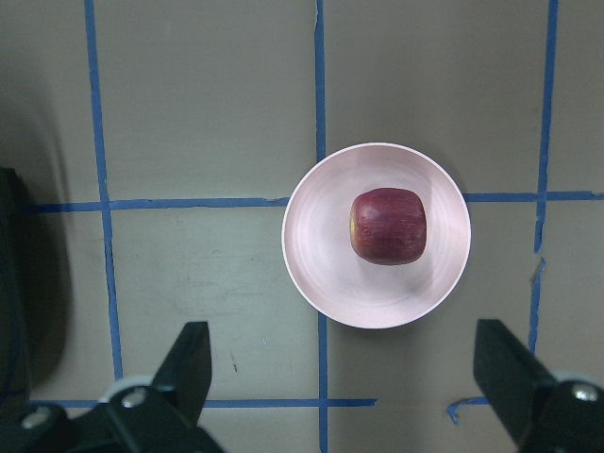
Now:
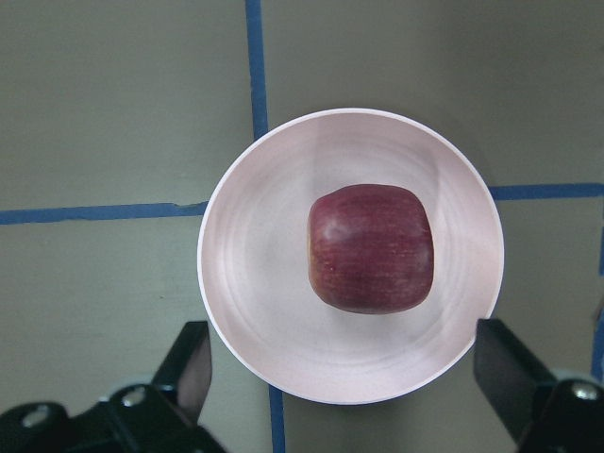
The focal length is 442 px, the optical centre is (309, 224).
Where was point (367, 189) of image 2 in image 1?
[388, 190]
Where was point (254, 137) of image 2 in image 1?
[317, 158]
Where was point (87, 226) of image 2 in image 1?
[208, 211]
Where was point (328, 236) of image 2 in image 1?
[366, 215]
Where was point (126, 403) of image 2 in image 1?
on the gripper
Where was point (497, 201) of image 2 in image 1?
[468, 202]
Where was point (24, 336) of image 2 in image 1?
[159, 282]
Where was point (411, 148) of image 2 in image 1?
[414, 167]
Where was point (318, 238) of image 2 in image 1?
[360, 216]
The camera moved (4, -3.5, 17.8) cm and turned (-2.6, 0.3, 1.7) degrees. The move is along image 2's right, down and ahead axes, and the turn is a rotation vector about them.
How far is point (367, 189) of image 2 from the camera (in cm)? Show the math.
Same point in image 1: (388, 190)
Lens distortion: small
With the camera's turn undone = (388, 190) rotated by (2.6, -0.3, -1.7) degrees = (385, 167)
Disparity in y = 167 - 189 = -22 px
Pixels from centre = 167 - 224 = -57 px
Depth = (focal length * move down - pixels from centre * move ahead) / disparity = (442 * (-3.5) - (-57) * 17.8) / (-22) = (-1547 - (-1014.6)) / (-22) = -532.4 / (-22) = 24.2 cm
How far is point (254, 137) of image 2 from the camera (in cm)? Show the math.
Same point in image 1: (317, 158)
Lens distortion: small
With the camera's turn undone = (317, 158) rotated by (2.6, -0.3, -1.7) degrees = (312, 137)
Disparity in x = 312 - 254 = 58 px
Pixels from centre = 312 - 309 = 3 px
Depth = (focal length * move right - pixels from centre * move ahead) / disparity = (442 * 4 - 3 * 17.8) / 58 = (1768 - 53.4) / 58 = 1714.6 / 58 = 29.6 cm
